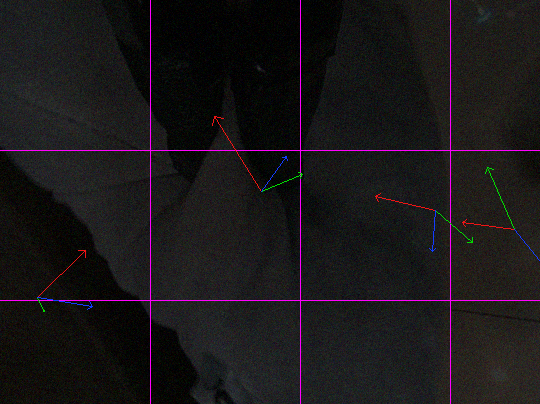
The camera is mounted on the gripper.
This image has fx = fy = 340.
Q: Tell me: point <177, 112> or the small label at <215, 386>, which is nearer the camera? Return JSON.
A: {"answer": "point <177, 112>"}
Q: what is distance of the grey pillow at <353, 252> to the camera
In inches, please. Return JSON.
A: {"answer_in": 4.0}
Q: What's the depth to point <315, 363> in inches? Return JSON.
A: {"answer_in": 3.5}
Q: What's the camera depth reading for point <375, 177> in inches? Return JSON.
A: {"answer_in": 4.5}
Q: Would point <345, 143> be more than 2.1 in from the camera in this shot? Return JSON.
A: {"answer": true}
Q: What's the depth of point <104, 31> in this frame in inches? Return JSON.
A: {"answer_in": 3.2}
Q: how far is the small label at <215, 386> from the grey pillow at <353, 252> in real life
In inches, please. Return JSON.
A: {"answer_in": 2.0}
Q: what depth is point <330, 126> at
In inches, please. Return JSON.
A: {"answer_in": 4.2}
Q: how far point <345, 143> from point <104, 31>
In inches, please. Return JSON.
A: {"answer_in": 2.8}
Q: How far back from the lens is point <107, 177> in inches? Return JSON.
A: {"answer_in": 4.0}
